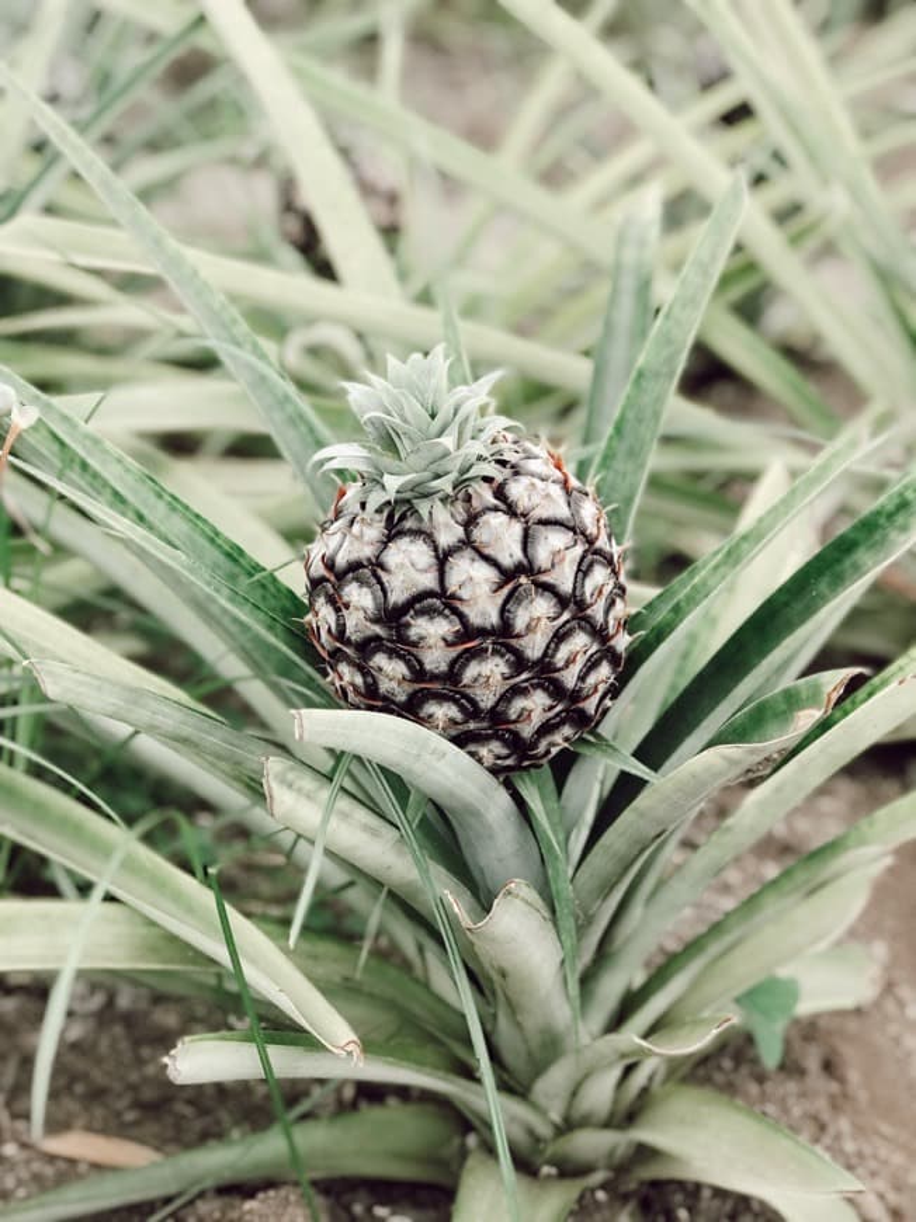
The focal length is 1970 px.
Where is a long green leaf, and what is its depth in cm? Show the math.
Location: (325, 1065)
Edge pixels: (179, 1045), (550, 1124)
Apparent size = √((550 − 179)² + (1124 − 1045)²) = 379 px
True size ≈ 14.5 cm
Depth = focal length × true size ÷ apparent size = 1970 × 14.5 ÷ 379 = 75.4 cm
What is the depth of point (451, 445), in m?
0.689
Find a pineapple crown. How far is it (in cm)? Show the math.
Location: (419, 434)
Edge pixels: (322, 469), (492, 399)
Apparent size = √((492 − 322)² + (469 − 399)²) = 184 px
True size ≈ 6.6 cm
Depth = focal length × true size ÷ apparent size = 1970 × 6.6 ÷ 184 = 70.7 cm
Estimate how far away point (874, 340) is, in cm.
122.1
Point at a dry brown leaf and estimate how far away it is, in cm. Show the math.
Location: (97, 1149)
Edge pixels: (38, 1142), (160, 1158)
Apparent size = √((160 − 38)² + (1158 − 1142)²) = 123 px
True size ≈ 5.6 cm
Depth = focal length × true size ÷ apparent size = 1970 × 5.6 ÷ 123 = 89.7 cm
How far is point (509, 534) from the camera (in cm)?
70.0
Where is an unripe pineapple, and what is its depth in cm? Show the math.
Location: (465, 575)
Edge pixels: (389, 360), (541, 760)
Apparent size = √((541 − 389)² + (760 − 360)²) = 428 px
True size ≈ 15.4 cm
Depth = focal length × true size ÷ apparent size = 1970 × 15.4 ÷ 428 = 70.9 cm
